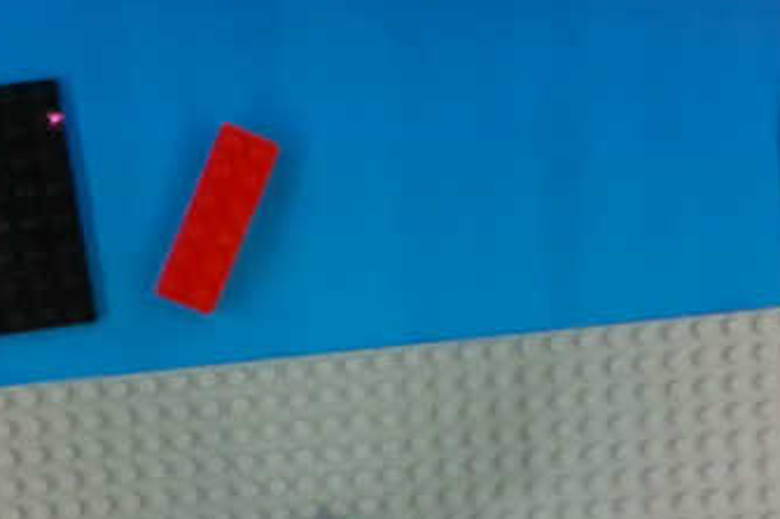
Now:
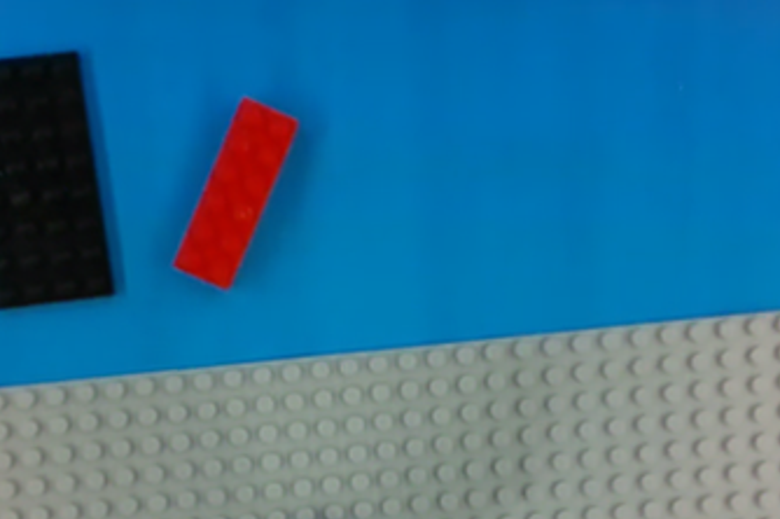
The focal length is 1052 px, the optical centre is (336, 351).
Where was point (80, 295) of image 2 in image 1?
[62, 322]
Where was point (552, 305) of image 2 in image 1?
[538, 322]
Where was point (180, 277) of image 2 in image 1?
[164, 302]
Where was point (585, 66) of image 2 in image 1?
[568, 81]
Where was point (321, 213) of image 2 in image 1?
[304, 236]
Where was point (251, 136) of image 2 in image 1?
[231, 161]
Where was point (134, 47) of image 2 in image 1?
[111, 72]
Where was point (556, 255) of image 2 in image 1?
[542, 273]
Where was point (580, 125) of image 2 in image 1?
[564, 141]
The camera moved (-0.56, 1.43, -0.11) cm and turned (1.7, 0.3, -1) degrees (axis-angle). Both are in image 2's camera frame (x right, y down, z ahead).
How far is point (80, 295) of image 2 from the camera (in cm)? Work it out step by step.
Match in image 1: (62, 322)
Lens distortion: small
Corrected for the turn = (62, 322) rotated by (-1.7, -0.3, 1) degrees = (57, 348)
Disparity in y = 348 − 295 = 53 px
Pixels from centre = 348 − 351 = -3 px
Depth = (focal length × move down − pixels from centre × move ahead) / disparity = (1052 × 1.43 − (-3) × (-0.11)) / 53 = (1504.36 − 0.33) / 53 = 1504.03 / 53 = 28.4 cm
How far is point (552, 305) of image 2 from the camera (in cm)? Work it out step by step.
Match in image 1: (538, 322)
Lens distortion: small
Corrected for the turn = (538, 322) rotated by (-1.7, -0.3, 1) degrees = (532, 357)
Disparity in y = 357 − 305 = 52 px
Pixels from centre = 357 − 351 = 6 px
Depth = (focal length × move down − pixels from centre × move ahead) / disparity = (1052 × 1.43 − 6 × (-0.11)) / 52 = (1504.36 − (-0.66)) / 52 = 1505.02 / 52 = 28.9 cm
